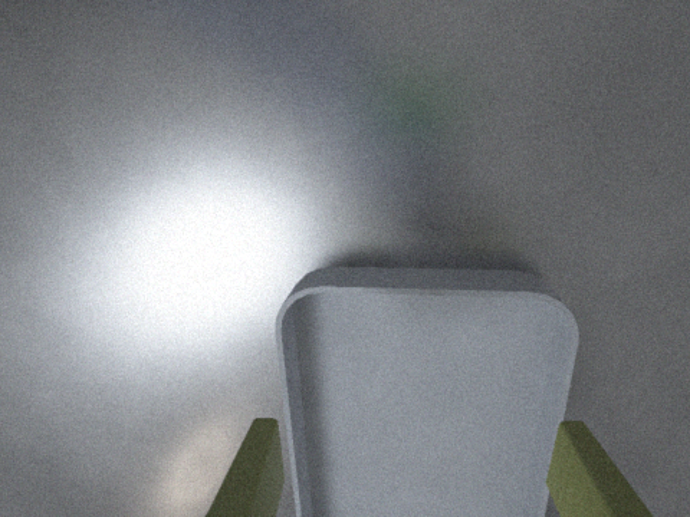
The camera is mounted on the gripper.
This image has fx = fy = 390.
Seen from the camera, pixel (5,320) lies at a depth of 18.1 cm.
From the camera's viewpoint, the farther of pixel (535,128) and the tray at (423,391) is the tray at (423,391).
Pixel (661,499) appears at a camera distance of 16.0 cm.
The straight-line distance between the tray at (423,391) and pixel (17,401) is 19.1 cm.
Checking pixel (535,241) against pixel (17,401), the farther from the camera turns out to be pixel (17,401).
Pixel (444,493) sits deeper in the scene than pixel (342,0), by 5.8 cm.
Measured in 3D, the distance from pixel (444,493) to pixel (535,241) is 12.1 cm.
